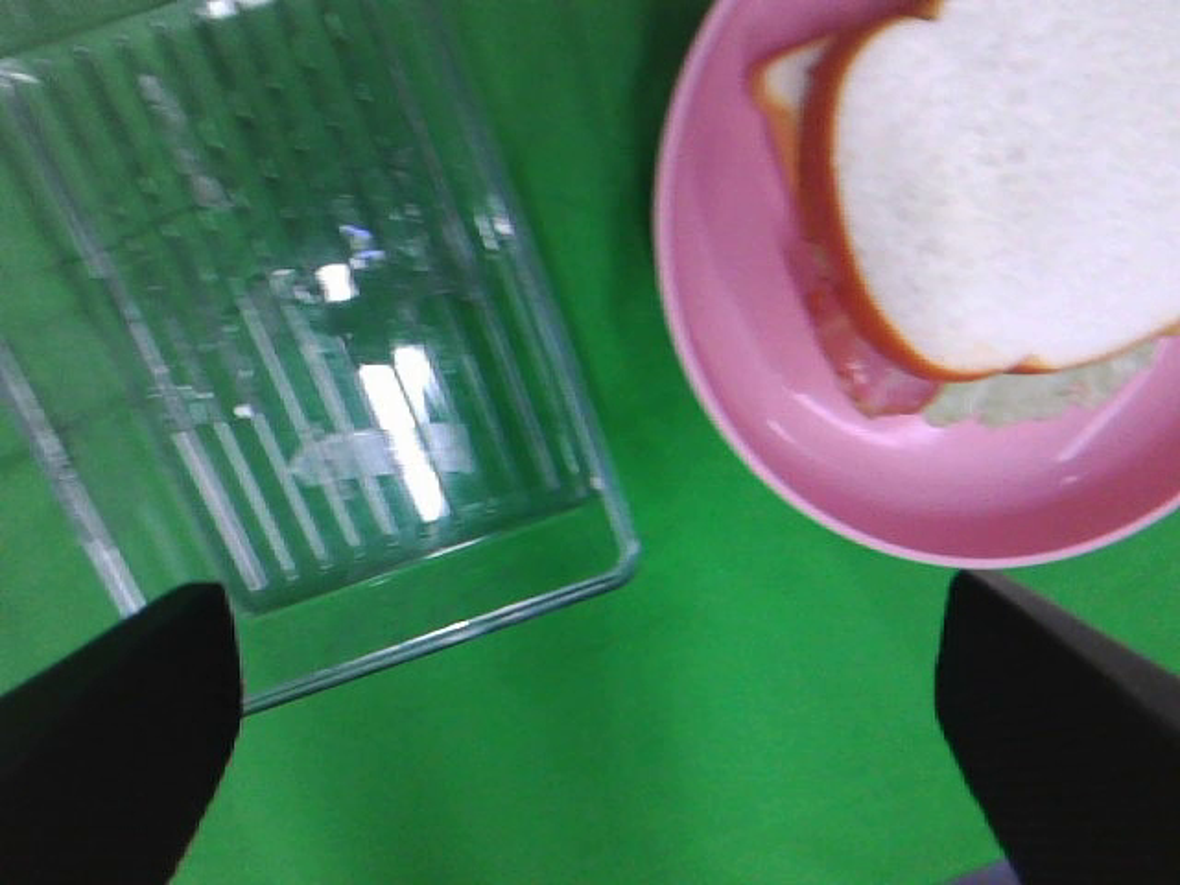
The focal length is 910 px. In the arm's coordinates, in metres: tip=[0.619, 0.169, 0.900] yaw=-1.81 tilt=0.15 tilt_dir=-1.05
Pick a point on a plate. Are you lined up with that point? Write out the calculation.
Plate: at (968, 496)
Going straight down, the gripper lands at: (518, 365)
Gap right in the image ≈ 0.145 m
Gap up in the image ≈ -0.042 m
Image right, in the arm's axes = (cos(yaw), sin(yaw)) = (cos(-1.81), sin(-1.81)) = (-0.237, -0.972)
Image up, in the arm's axes = (-sin(yaw), cos(yaw)) = (0.972, -0.237)
Move = gap right × image right + gap up × image up = 0.145 × (-0.237, -0.972) + (-0.042) × (0.972, -0.237) = (-0.075, -0.131) m
Target = tip + move = (0.619, 0.169) + (-0.075, -0.131) = (0.544, 0.038) m
Distance to move = √((-0.075)² + (-0.131)²) = 0.151 m
Lined up (within 0.02 m)? 0.151 ≥ 0.02, so no
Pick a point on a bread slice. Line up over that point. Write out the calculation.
Bread slice: at (989, 166)
Going straight down, the gripper lands at: (518, 365)
Gap right in the image ≈ 0.116 m
Gap up in the image ≈ 0.062 m
Image right, in the arm's axes = (cos(yaw), sin(yaw)) = (cos(-1.81), sin(-1.81)) = (-0.237, -0.972)
Image up, in the arm's axes = (-sin(yaw), cos(yaw)) = (0.972, -0.237)
Move = gap right × image right + gap up × image up = 0.116 × (-0.237, -0.972) + 0.062 × (0.972, -0.237) = (0.033, -0.127) m
Target = tip + move = (0.619, 0.169) + (0.033, -0.127) = (0.652, 0.042) m
Distance to move = √(0.033² + (-0.127)²) = 0.131 m
Lined up before moving (within 0.02 m)? 0.131 ≥ 0.02, so no
